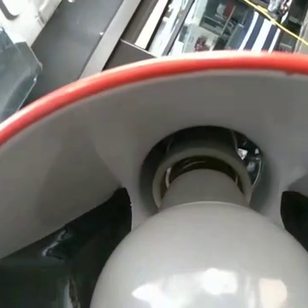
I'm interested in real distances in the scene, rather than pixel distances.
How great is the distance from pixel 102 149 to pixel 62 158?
11 millimetres

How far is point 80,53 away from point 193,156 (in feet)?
12.694

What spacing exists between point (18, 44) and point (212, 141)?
10.207 ft

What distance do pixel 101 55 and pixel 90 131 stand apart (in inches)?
151.21

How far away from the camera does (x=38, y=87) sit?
11.486ft

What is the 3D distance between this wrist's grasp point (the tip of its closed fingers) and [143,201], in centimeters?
2.6

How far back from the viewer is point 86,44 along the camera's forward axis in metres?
3.651

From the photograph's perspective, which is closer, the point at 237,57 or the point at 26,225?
the point at 237,57

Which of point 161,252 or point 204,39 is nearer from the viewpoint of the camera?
point 161,252

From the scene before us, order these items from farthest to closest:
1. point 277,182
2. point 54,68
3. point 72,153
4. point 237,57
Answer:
point 54,68 → point 277,182 → point 72,153 → point 237,57

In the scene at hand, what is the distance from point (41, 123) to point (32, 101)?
3.701m

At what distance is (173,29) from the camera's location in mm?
4052

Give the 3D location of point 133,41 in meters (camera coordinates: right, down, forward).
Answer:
(-0.270, -1.567, 3.897)

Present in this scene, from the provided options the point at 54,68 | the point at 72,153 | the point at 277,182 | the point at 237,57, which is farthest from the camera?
the point at 54,68

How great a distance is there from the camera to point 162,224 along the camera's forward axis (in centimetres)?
7.1

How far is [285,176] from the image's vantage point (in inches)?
3.78

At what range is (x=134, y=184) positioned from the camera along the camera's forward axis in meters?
0.103

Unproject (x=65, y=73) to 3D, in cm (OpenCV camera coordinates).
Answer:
(-108.7, -99.4, 356.1)

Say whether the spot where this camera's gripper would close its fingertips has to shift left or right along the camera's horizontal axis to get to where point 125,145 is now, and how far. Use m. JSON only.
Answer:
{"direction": "left", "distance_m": 0.030}

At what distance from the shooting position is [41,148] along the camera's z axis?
0.074 metres

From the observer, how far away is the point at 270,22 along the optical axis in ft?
7.302

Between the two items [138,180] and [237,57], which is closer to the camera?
[237,57]

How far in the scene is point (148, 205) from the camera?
11.2 centimetres

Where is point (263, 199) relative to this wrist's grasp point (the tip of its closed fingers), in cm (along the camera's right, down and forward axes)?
(2.2, -0.1, 0.1)

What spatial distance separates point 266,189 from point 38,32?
4.246 m

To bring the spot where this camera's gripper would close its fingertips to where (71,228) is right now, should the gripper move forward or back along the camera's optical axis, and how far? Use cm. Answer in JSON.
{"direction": "back", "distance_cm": 3.3}

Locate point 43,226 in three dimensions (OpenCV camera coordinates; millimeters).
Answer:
(-37, 24, 96)
